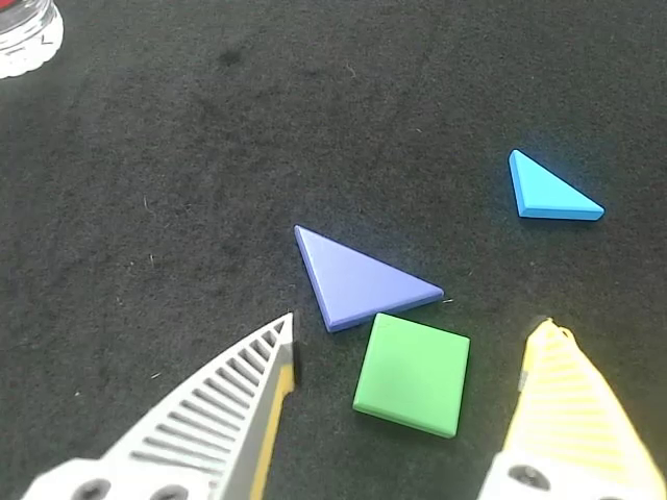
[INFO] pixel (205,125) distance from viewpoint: 23.4 cm.
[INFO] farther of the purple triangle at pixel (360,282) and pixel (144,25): Pixel (144,25).
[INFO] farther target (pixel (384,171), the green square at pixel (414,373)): Pixel (384,171).
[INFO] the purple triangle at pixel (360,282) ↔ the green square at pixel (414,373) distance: 3.9 cm.
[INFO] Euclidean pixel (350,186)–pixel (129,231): 9.8 cm.
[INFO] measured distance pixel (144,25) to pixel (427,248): 20.6 cm.
